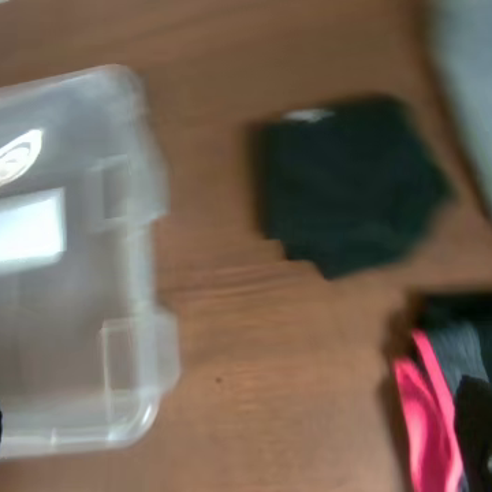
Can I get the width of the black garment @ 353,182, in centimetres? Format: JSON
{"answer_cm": 15.8}
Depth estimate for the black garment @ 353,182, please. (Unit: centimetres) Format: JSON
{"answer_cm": 39.4}
